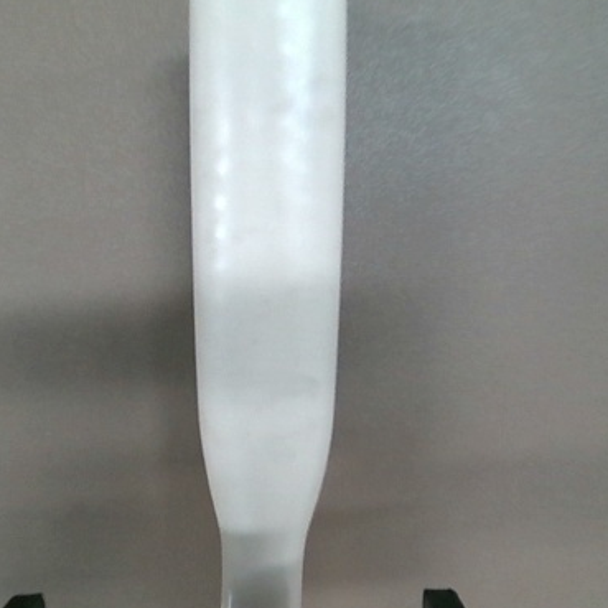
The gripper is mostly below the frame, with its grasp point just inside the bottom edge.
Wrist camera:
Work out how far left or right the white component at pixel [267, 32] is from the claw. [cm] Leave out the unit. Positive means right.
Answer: 0.9
